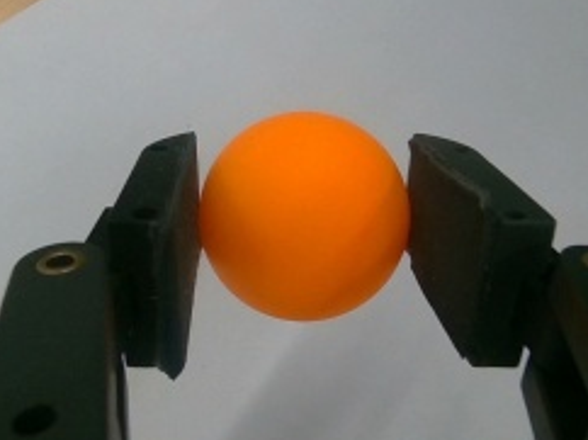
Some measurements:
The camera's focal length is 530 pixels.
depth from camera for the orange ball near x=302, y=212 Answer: 9.3 centimetres.
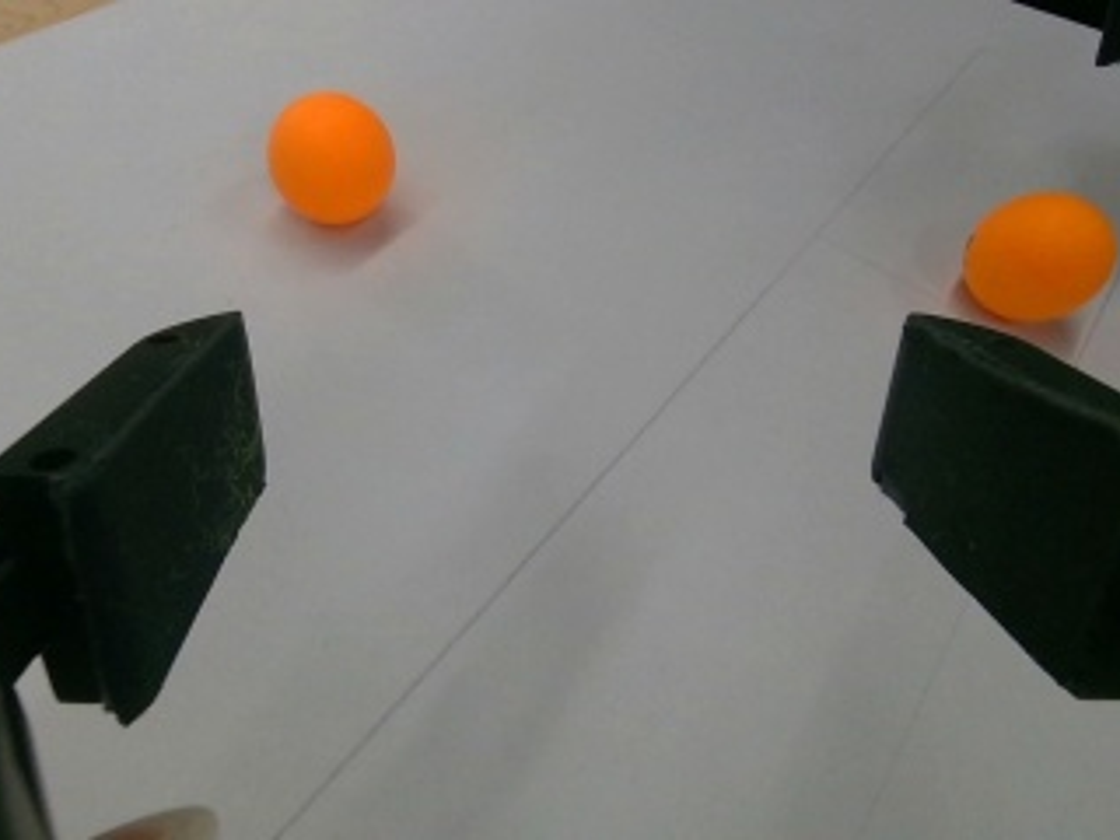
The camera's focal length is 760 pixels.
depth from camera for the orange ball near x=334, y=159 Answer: 22.7 centimetres.
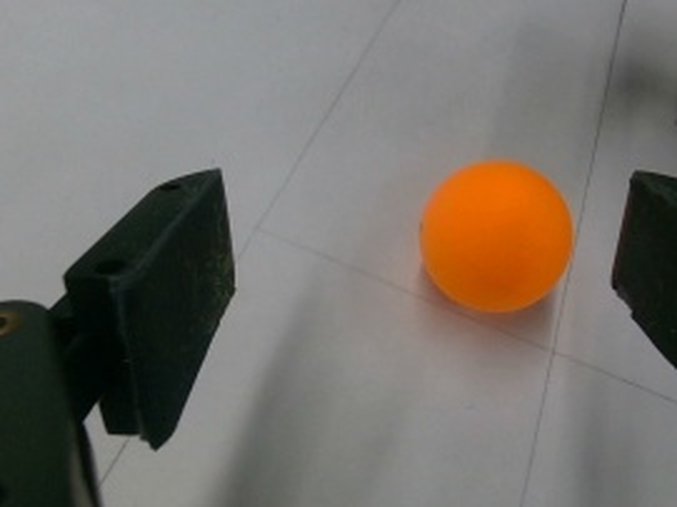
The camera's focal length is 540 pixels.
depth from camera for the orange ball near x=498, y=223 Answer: 13.0 centimetres.
